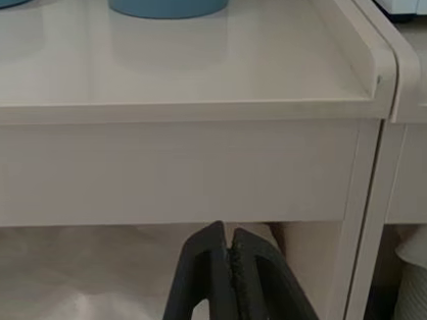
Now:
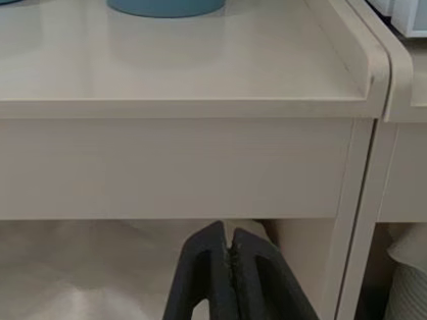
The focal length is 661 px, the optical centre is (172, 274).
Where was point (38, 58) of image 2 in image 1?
[39, 62]
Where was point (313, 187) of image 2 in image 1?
[319, 188]
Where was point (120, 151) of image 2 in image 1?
[123, 155]
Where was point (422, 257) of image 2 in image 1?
out of view
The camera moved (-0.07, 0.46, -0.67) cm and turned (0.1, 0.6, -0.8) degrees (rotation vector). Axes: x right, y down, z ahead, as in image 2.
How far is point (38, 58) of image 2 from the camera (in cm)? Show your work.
Same point in image 1: (39, 62)
Lens distortion: small
Corrected for the turn = (39, 62) rotated by (-0.1, -0.6, 0.8) degrees = (35, 61)
Shift in x = 35 - 38 = -3 px, too small to triangulate
Estimated depth ≈ 53.3 cm
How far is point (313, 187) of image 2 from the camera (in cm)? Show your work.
Same point in image 1: (319, 188)
Lens distortion: small
Corrected for the turn = (319, 188) rotated by (-0.1, -0.6, 0.8) degrees = (313, 191)
Shift in y = 191 - 187 = 4 px, too small to triangulate
Estimated depth ≈ 51.9 cm
